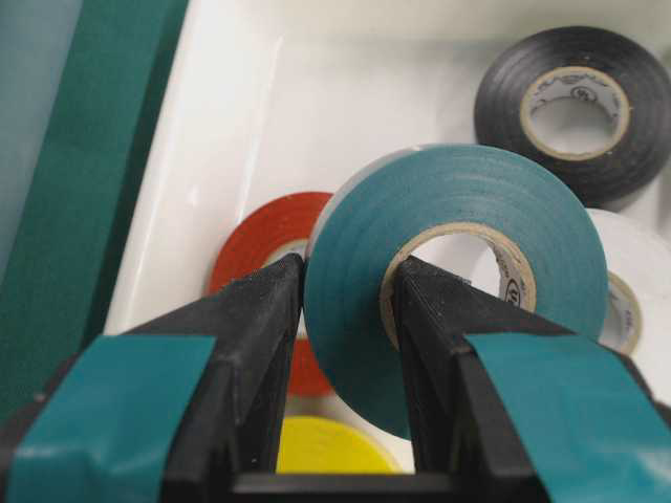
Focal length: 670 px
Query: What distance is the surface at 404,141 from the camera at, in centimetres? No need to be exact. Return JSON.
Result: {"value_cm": 26}
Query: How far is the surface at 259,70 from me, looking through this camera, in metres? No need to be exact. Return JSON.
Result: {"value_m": 0.28}
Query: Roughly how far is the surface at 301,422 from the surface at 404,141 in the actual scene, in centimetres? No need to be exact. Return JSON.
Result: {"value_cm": 11}
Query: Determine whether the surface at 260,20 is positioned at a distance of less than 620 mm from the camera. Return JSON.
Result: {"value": true}
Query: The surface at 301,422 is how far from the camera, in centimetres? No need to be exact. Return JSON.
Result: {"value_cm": 23}
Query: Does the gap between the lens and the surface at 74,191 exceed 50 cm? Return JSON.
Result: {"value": false}
